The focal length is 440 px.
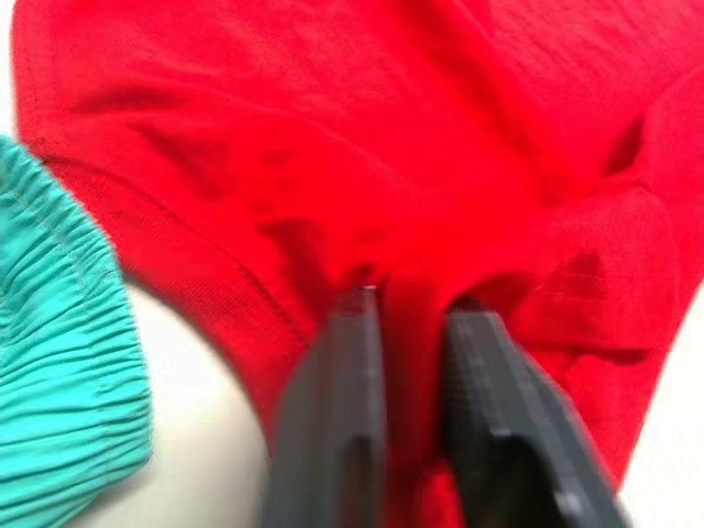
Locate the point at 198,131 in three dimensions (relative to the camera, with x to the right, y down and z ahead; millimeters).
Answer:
(-38, -32, 107)

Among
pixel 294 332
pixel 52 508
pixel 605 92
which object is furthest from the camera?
pixel 605 92

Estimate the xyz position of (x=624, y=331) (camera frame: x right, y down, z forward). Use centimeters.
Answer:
(6.5, 1.6, 10.3)

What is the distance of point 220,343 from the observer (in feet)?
0.295

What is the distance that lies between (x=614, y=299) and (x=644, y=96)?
0.116 m

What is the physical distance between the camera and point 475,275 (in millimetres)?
81

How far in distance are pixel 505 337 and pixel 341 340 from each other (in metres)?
0.025

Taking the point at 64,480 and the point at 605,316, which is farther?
the point at 605,316

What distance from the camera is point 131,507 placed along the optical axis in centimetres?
7.9

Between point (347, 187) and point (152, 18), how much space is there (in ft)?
0.270

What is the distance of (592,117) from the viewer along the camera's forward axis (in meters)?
0.156

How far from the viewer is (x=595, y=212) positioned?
0.359 feet

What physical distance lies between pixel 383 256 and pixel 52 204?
0.224ft

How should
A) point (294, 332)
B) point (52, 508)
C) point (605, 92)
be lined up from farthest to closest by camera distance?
point (605, 92) → point (294, 332) → point (52, 508)

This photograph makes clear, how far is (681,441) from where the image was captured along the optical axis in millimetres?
108

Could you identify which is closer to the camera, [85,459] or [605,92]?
[85,459]

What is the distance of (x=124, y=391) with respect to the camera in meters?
0.075

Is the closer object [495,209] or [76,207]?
[76,207]

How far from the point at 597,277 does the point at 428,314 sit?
0.055 metres

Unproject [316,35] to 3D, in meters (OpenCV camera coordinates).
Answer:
(-0.012, -0.074, 0.141)

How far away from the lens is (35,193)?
3.32 inches

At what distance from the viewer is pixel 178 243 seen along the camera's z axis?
0.095m
